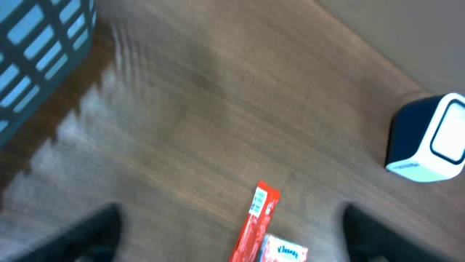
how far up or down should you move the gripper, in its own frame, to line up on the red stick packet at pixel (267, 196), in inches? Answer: 5.4 in down.
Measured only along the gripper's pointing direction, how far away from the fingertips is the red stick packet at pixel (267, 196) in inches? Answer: 6.6 in forward.
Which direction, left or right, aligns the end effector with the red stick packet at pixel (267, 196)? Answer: Right!
